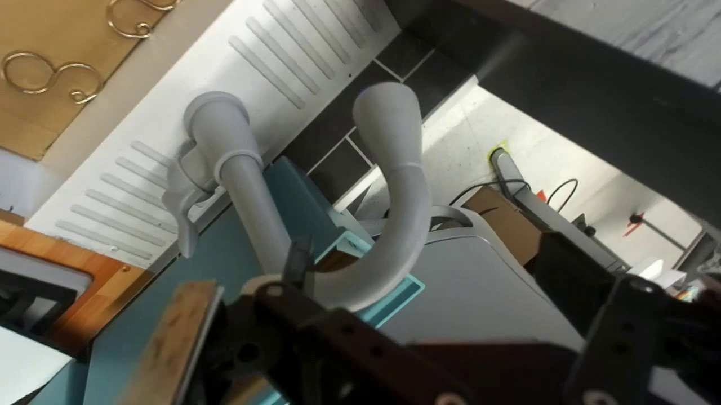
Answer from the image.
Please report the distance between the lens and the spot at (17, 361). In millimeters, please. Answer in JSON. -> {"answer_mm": 368}
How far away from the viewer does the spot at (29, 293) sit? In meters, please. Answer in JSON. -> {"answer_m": 0.355}
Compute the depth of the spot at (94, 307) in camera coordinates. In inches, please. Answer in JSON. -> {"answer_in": 16.4}
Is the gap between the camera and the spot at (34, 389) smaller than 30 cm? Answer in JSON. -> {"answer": false}
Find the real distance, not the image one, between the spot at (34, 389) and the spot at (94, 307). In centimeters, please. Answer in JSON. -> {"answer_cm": 8.7}
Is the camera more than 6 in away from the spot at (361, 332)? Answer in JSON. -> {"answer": false}
